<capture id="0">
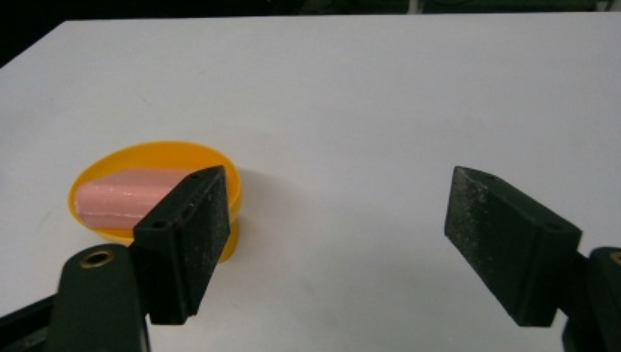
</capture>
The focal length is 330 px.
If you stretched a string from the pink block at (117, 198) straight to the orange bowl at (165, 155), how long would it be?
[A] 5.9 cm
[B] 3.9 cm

A

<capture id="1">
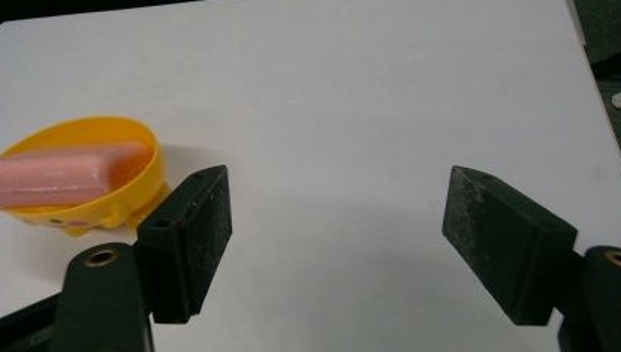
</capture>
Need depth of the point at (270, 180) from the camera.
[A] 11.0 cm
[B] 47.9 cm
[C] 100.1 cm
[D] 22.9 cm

D

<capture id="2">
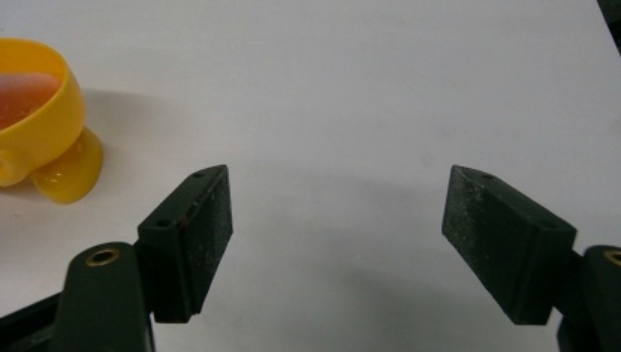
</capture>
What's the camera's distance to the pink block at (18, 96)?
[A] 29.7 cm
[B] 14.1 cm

B

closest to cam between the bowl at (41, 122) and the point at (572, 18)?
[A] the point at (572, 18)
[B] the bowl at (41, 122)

B

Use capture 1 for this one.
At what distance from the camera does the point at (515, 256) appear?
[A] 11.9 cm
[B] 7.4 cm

B

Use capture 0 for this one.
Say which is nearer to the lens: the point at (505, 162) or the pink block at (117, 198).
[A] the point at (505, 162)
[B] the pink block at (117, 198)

B

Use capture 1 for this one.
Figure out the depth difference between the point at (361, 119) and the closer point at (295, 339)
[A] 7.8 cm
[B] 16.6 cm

A

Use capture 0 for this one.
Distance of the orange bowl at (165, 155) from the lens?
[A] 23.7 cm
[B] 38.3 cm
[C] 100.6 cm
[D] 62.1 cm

A

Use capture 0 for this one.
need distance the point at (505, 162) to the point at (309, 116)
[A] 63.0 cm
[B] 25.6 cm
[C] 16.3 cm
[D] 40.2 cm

C

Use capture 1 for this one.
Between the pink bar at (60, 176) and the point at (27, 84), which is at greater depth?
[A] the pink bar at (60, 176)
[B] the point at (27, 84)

B

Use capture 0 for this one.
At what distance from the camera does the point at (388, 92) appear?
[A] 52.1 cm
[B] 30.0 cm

B

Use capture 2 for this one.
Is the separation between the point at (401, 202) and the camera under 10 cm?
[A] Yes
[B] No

B

